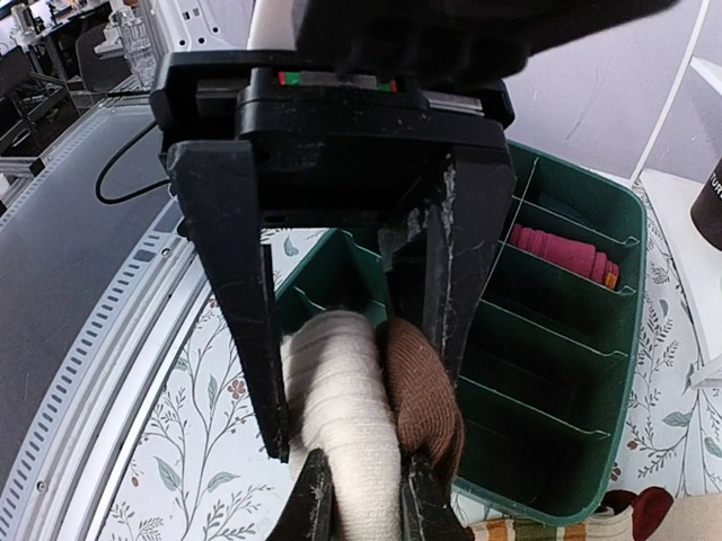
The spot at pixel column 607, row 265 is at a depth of 0.29 m.
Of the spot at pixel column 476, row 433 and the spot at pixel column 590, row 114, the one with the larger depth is the spot at pixel column 590, row 114.
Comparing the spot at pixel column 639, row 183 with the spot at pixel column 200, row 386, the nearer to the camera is the spot at pixel column 200, row 386.
